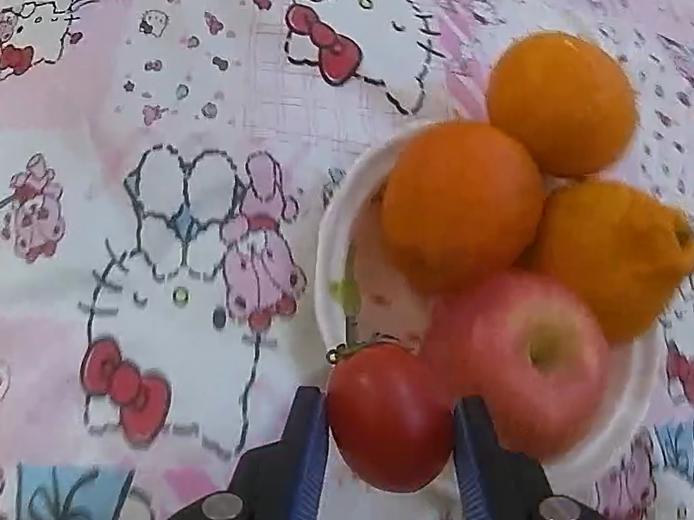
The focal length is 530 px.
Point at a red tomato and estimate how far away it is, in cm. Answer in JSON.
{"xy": [390, 416], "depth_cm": 11.6}
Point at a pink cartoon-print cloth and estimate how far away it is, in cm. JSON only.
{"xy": [179, 84], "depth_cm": 23.9}
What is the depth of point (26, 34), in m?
0.213
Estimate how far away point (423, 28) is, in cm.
30.7
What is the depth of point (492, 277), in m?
0.206
